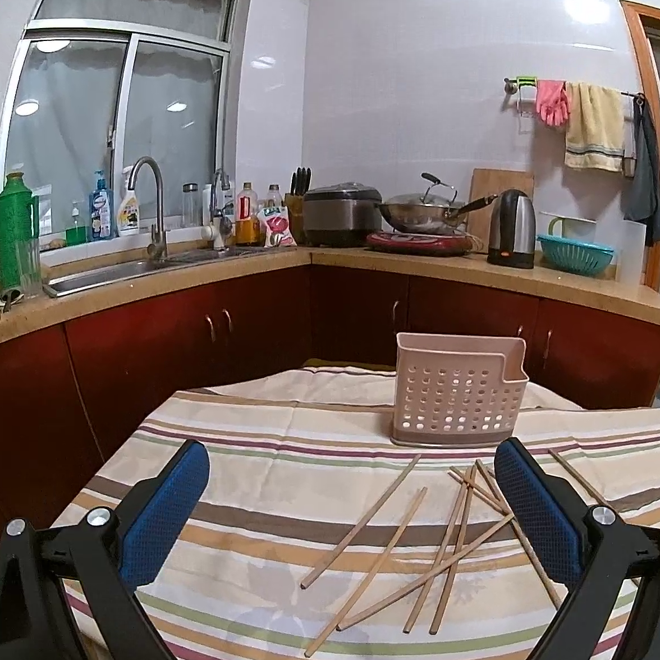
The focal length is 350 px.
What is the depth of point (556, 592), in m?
0.227
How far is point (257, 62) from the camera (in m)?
1.253
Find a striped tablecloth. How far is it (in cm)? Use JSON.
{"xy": [241, 489], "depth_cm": 37.7}
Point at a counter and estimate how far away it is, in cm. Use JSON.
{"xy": [465, 264], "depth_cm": 89.3}
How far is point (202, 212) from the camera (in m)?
1.330
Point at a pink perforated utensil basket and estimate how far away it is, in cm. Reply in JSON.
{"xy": [457, 399], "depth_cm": 43.7}
